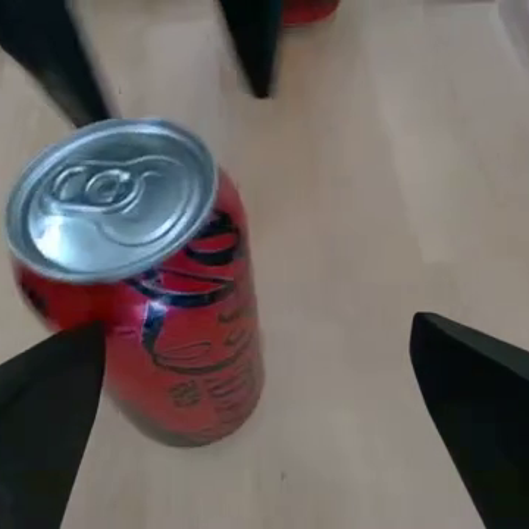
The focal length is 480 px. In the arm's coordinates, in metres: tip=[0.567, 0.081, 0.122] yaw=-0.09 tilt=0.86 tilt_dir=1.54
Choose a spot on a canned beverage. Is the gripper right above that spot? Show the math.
Canned beverage: at (130, 234)
Where the gripper would land: (252, 432)
Offset right in the picture ≈ -0.029 m
Offset up in the picture ≈ 0.020 m
Picture right, in the arm's axes = (cos(yaw), sin(yaw)) = (cos(-0.09), sin(-0.09)) = (0.996, -0.090)
Picture up, in the arm's axes = (-sin(yaw), cos(yaw)) = (0.090, 0.996)
Move = offset right · picture right + offset up · picture up = -0.029 · (0.996, -0.090) + 0.020 · (0.090, 0.996) = (-0.027, 0.023) m
New position = tip + move = (0.567, 0.081) + (-0.027, 0.023) = (0.540, 0.104) m
Length of the move = √((-0.027)² + 0.023²) = 0.035 m
Lined up (within 0.02 m)? 0.035 ≥ 0.02, so no
